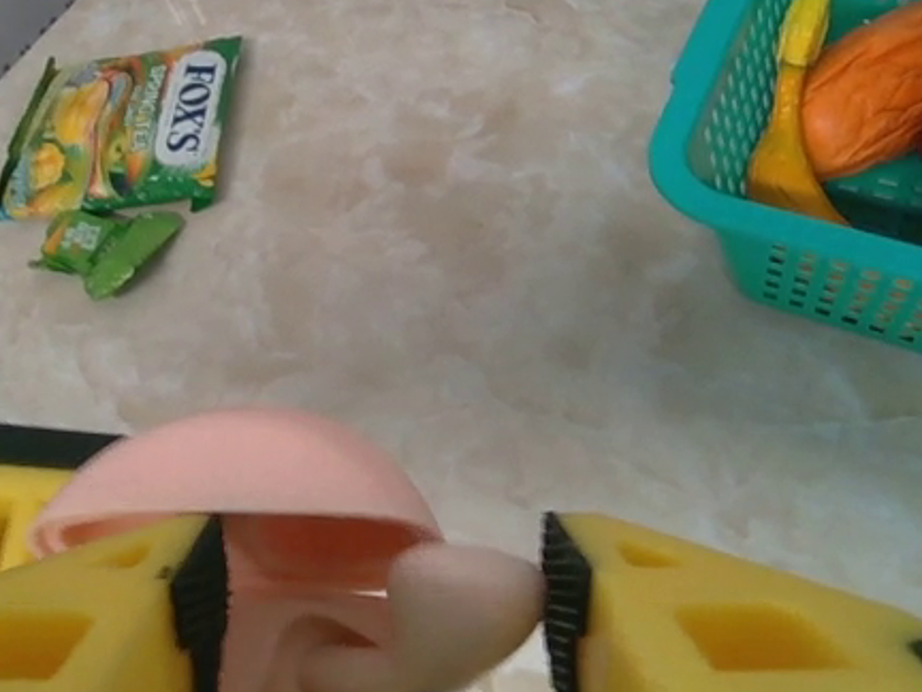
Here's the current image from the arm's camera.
<question>Suppose the robot is aiming for the lid at pixel [242, 485] but is positioned above the pale pink earbud at pixel [455, 624] by mistake. To fix this, should it move left or right?
Options: left | right</question>
<answer>left</answer>
<question>Assuming the lens faces south, is the pale pink earbud at pixel [455, 624] east or west of the lid at pixel [242, 485]?
Options: east | west</question>
<answer>west</answer>
<question>If you swept your eyes down from the top edge of the picture, which of the pale pink earbud at pixel [455, 624] or the lid at pixel [242, 485] would you come to first?
Options: the pale pink earbud | the lid</question>
<answer>the lid</answer>
